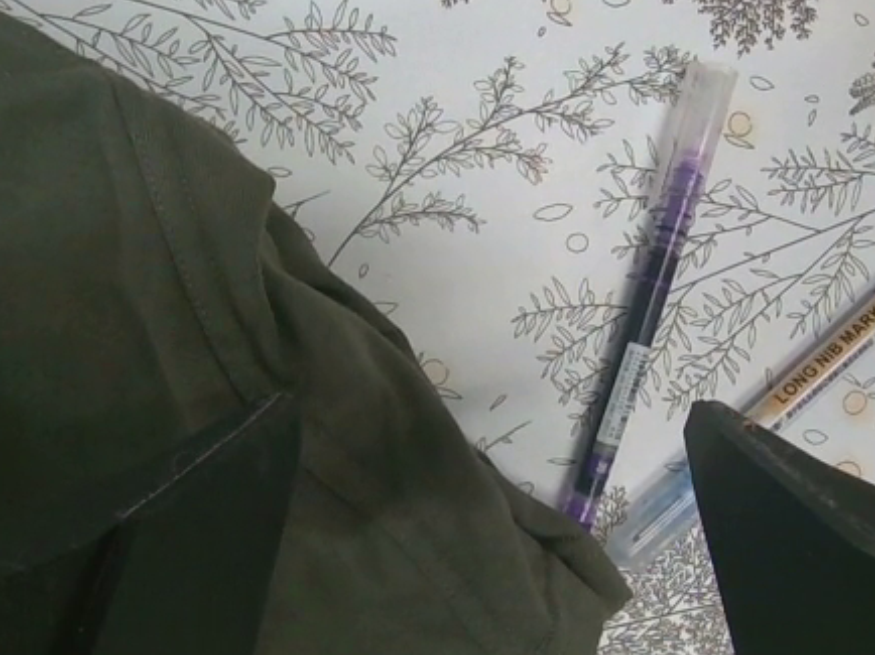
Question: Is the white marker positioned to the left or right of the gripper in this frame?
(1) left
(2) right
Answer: (2) right

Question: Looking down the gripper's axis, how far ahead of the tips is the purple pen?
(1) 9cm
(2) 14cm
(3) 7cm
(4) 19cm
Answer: (3) 7cm

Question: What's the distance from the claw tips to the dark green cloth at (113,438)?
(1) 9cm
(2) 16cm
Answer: (1) 9cm

